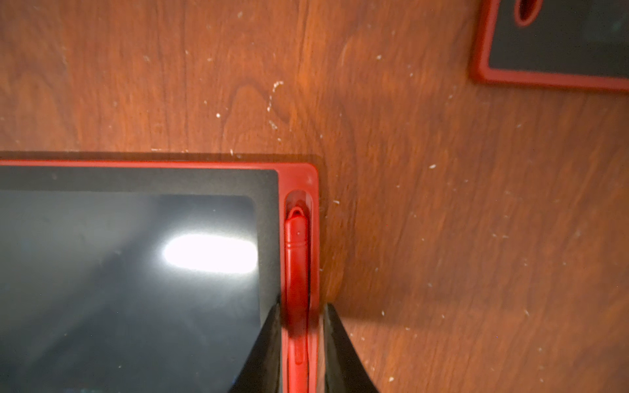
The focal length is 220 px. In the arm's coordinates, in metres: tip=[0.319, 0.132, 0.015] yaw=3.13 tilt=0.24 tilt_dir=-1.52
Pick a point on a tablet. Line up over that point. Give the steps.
Tablet: pixel (102, 177)
Where the gripper would land: (307, 320)
Error right in the image ≈ -0.081 m
Error up in the image ≈ 0.057 m
Image right, in the arm's axes = (cos(yaw), sin(yaw)) = (cos(3.13), sin(3.13)) = (-1.000, 0.012)
Image up, in the arm's axes = (-sin(yaw), cos(yaw)) = (-0.012, -1.000)
Move = error right · image right + error up · image up = -0.081 · (-1.000, 0.012) + 0.057 · (-0.012, -1.000) = (0.080, -0.058) m
Target = tip + move = (0.319, 0.132) + (0.080, -0.058) = (0.399, 0.074) m
Length of the move = √(0.080² + (-0.058)²) = 0.099 m
Lined up before the move (within 0.02 m)? 0.099 ≥ 0.02, so no
